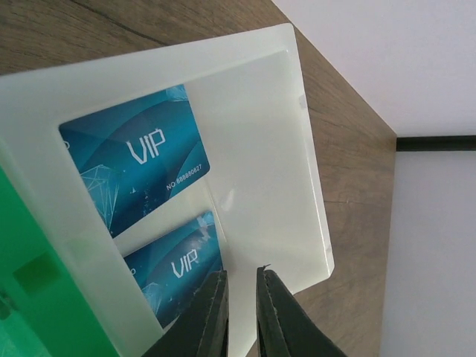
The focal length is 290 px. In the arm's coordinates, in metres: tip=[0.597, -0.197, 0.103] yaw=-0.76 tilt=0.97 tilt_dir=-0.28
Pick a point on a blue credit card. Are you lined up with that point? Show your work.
Blue credit card: pixel (171, 268)
Going straight down, the gripper lands at: (112, 246)
Offset right in the picture ≈ 0.035 m
Offset up in the picture ≈ -0.021 m
Picture right, in the arm's axes = (cos(yaw), sin(yaw)) = (cos(-0.76), sin(-0.76)) = (0.725, -0.689)
Picture up, in the arm's axes = (-sin(yaw), cos(yaw)) = (0.689, 0.725)
Move = offset right × picture right + offset up × picture up = 0.035 × (0.725, -0.689) + (-0.021) × (0.689, 0.725) = (0.011, -0.039) m
Goal = tip + move = (0.597, -0.197) + (0.011, -0.039) = (0.608, -0.236) m
Distance to move = √(0.011² + (-0.039)²) = 0.041 m
Lined up (within 0.02 m)? 0.041 ≥ 0.02, so no
